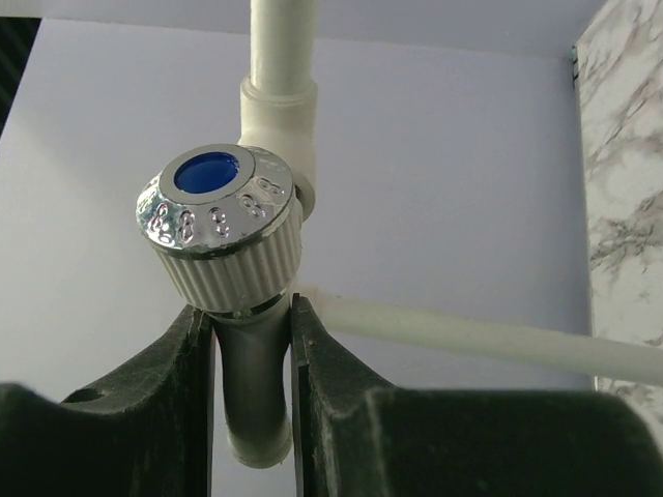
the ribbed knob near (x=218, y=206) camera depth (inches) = 4
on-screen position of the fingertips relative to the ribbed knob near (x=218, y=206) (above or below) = below
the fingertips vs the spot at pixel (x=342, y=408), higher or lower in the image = higher
